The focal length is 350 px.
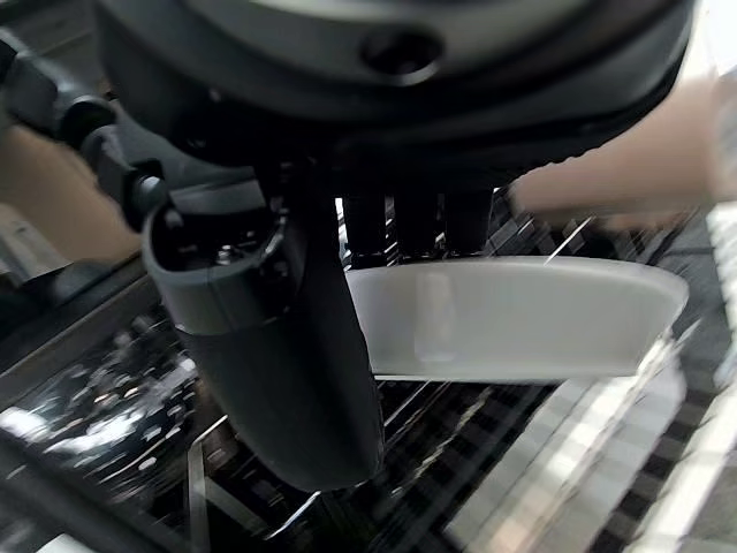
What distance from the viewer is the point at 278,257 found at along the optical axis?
0.176 feet

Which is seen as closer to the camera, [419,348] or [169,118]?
[169,118]

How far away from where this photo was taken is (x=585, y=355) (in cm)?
10.7

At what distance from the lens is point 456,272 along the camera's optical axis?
99 millimetres

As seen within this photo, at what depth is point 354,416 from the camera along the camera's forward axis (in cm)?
7.5

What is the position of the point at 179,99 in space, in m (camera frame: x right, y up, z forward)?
(-0.025, 0.026, 0.047)

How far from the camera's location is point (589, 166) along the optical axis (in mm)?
189

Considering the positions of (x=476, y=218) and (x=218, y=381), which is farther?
(x=476, y=218)

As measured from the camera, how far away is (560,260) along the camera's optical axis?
103 millimetres

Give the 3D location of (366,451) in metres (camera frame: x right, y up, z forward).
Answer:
(0.000, -0.038, 0.081)

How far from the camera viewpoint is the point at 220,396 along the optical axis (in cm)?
6.8

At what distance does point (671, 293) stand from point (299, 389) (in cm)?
10.8

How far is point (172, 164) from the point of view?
5.5 cm

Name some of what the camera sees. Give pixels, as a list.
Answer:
- white plate (517, 316)

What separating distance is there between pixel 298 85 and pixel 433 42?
0.68 inches

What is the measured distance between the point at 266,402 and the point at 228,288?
2.6 cm

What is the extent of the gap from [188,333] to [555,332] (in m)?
0.097

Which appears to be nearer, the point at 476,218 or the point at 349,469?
the point at 349,469
